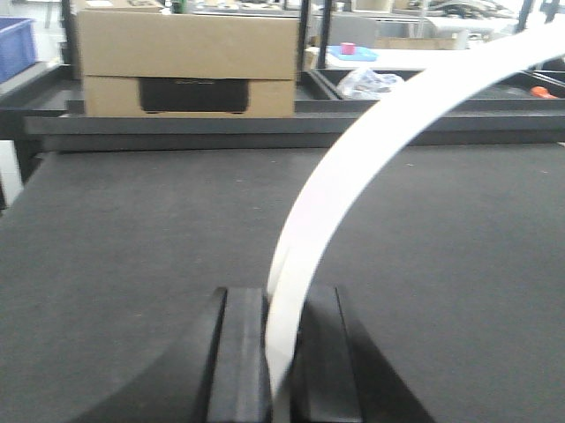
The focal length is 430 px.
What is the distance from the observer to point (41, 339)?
50.3 cm

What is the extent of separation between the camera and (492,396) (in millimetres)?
458

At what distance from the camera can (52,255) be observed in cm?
64.9

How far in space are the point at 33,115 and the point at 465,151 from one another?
43.79 inches

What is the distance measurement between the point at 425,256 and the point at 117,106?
2.290 feet

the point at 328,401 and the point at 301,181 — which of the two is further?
the point at 301,181

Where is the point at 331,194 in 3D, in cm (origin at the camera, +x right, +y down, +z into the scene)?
(1.3, 0.1, 9.7)

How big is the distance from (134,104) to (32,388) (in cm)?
65.5

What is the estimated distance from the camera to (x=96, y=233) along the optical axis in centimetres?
70.3

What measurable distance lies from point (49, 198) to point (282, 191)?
1.412 feet

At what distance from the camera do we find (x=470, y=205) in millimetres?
846

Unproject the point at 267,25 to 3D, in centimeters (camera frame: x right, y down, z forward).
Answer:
(-1.3, -35.0, 91.9)

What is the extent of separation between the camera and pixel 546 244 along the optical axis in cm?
73.1

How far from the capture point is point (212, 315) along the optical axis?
0.326 feet

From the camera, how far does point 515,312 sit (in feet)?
1.89

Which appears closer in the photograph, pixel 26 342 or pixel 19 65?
pixel 26 342

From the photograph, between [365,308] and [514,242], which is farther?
[514,242]

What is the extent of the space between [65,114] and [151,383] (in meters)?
1.14

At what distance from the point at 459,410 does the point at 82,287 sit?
475 millimetres

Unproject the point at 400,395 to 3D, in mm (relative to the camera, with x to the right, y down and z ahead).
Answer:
(21, 35, 74)

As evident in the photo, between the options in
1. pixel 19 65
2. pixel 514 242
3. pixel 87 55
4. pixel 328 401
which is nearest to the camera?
pixel 328 401

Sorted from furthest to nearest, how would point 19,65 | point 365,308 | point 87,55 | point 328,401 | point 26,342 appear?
point 19,65 > point 87,55 > point 365,308 > point 26,342 > point 328,401

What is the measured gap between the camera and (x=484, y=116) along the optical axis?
42.84 inches
